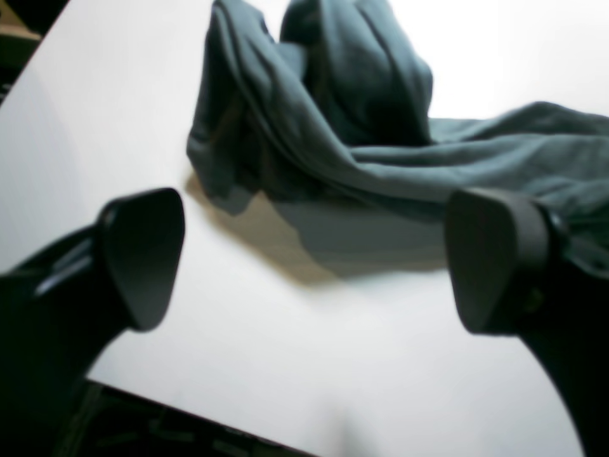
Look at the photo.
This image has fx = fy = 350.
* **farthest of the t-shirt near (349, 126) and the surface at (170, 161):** The surface at (170, 161)
